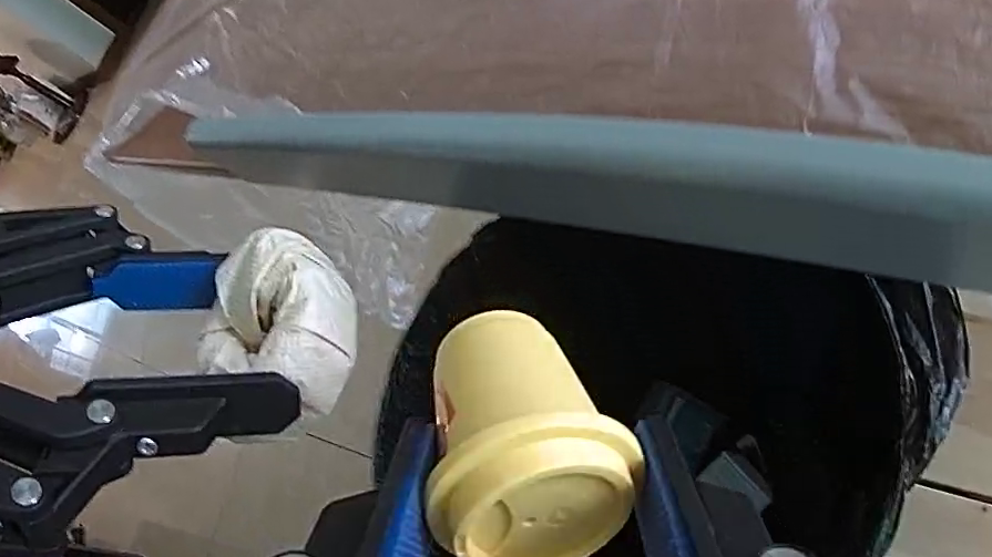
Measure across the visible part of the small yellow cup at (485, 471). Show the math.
Real size ≈ 3.3 cm
Endpoints: (427, 520), (585, 390)
Size in the image = √((585 - 427)² + (520 - 390)²) = 205 px
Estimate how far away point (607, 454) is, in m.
0.101
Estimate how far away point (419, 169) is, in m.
0.174
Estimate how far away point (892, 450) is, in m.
0.208
